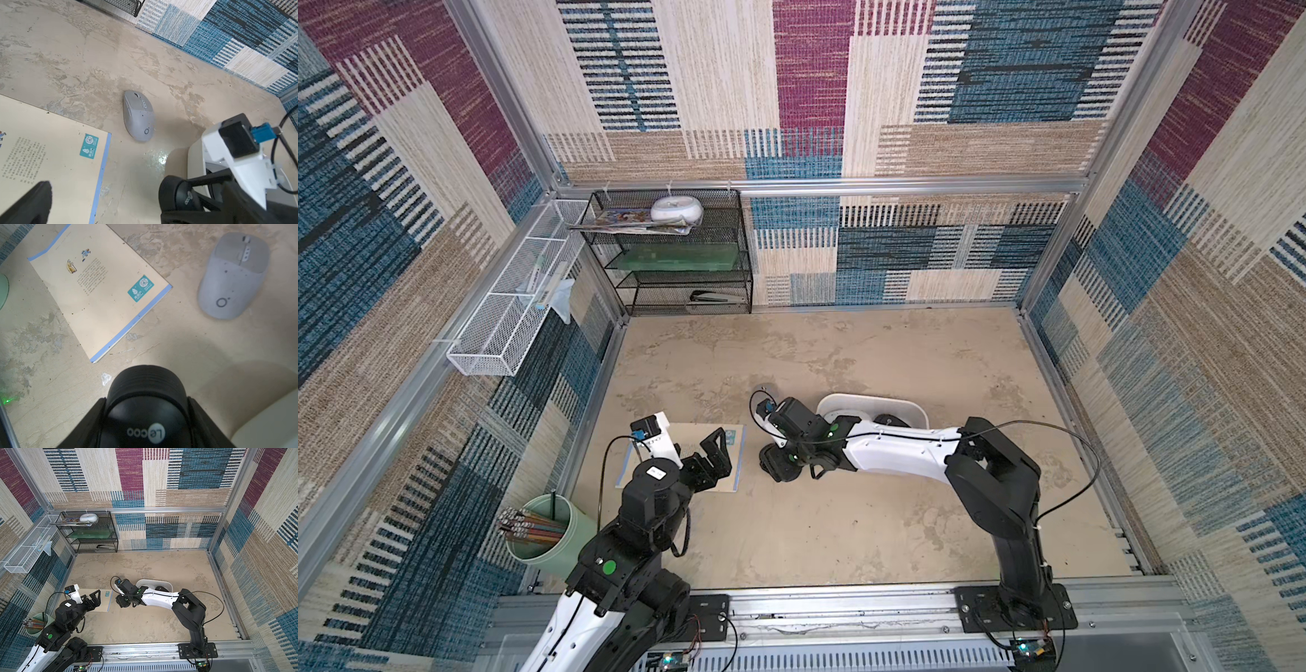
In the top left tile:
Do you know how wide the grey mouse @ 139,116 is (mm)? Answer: 62
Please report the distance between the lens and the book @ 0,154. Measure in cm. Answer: 25.0
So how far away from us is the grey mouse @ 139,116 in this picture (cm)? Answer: 35.2
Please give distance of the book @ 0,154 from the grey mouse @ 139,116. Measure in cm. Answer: 22.0
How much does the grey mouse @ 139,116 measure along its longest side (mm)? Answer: 102
